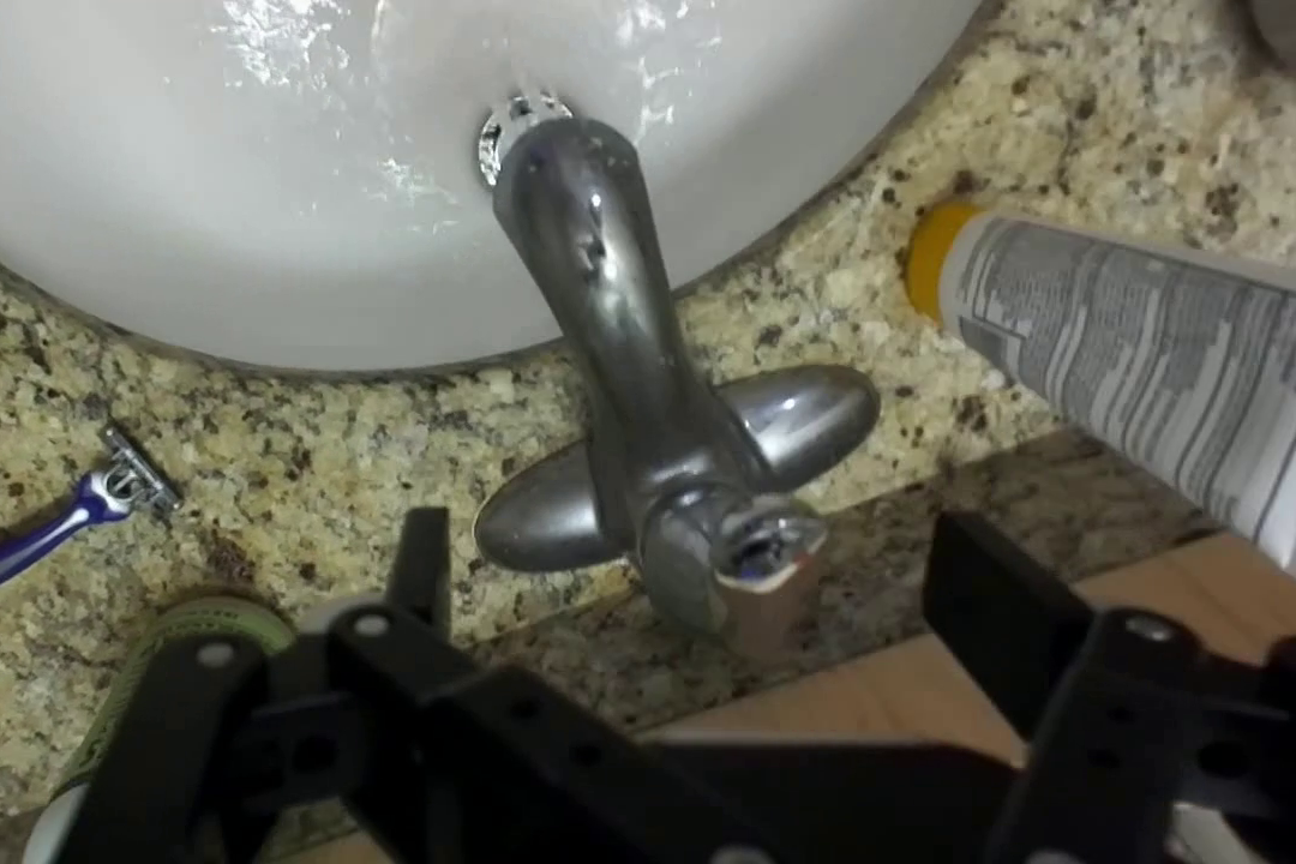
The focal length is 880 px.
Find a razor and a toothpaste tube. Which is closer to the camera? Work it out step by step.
Razor: pixel (10, 559), depth ≈ 31.1 cm
Toothpaste tube: pixel (1117, 347), depth ≈ 21.0 cm
Depths: 21.0 < 31.1
Closer to the camera: toothpaste tube
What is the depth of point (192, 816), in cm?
8.3
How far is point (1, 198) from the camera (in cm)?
30.2
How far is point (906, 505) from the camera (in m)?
0.327
